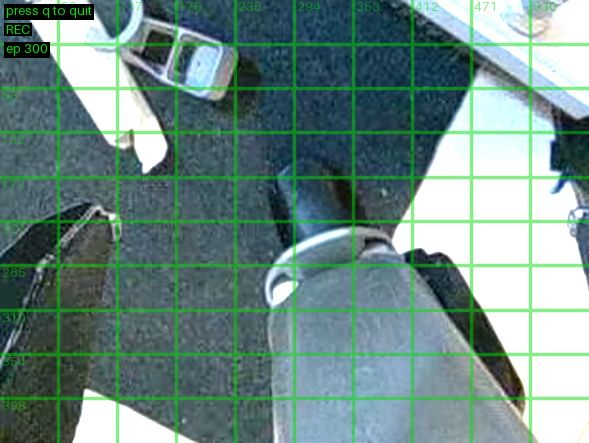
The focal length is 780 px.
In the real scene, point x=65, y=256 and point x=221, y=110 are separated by 21.9 inches, point to point.
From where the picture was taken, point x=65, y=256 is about 3.6 inches away.
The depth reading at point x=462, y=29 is 21.2 inches.
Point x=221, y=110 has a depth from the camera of 25.2 inches.
